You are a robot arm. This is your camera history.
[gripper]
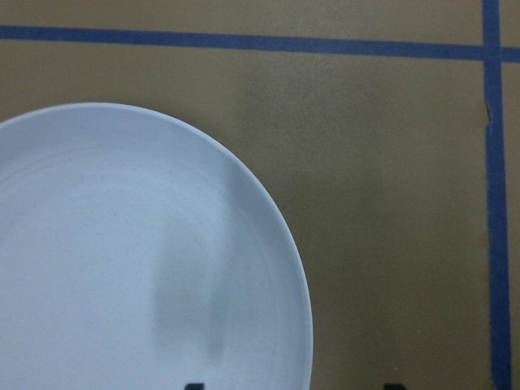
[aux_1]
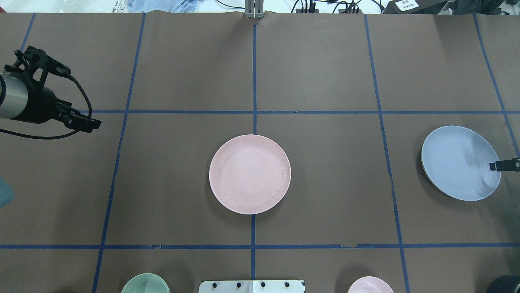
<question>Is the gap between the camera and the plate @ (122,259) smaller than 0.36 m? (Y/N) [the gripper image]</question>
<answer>Y</answer>
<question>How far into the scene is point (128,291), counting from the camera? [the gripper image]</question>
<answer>0.200 m</answer>
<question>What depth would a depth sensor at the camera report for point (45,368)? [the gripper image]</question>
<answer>0.193 m</answer>
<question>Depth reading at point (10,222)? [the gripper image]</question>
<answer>0.207 m</answer>
